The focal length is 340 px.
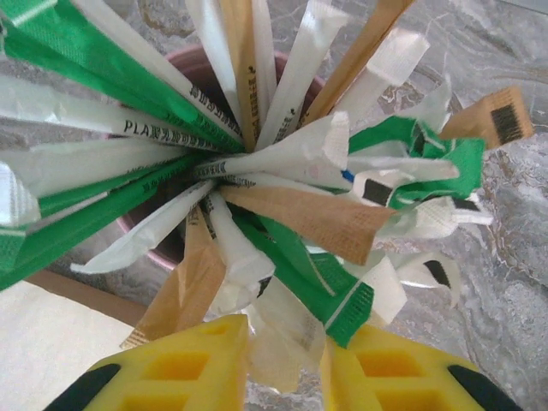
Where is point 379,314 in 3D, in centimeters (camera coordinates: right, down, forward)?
(2.5, 2.7, 8.3)

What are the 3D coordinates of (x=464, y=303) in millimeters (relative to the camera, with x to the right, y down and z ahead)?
(181, 95, 324)

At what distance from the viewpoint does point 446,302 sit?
1.053 feet

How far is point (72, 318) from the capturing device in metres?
0.235

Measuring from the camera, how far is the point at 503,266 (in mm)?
332

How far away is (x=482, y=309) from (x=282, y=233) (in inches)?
12.83

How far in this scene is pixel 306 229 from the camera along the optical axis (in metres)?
0.075

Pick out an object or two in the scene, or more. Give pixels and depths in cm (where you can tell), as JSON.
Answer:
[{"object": "sachets", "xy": [257, 163], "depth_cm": 10.2}, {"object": "pink cup", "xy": [168, 243]}]

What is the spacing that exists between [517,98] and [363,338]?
0.073 meters

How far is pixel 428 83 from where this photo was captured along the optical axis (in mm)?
333

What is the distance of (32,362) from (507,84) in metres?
0.490

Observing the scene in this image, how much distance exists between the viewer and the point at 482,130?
0.295ft

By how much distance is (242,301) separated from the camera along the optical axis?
90 mm

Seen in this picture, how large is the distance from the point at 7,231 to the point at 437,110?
10.6 centimetres

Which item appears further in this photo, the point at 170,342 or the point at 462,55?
the point at 462,55

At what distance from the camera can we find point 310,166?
0.086 metres

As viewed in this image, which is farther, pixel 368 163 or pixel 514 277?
pixel 514 277

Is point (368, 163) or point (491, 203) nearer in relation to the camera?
point (368, 163)
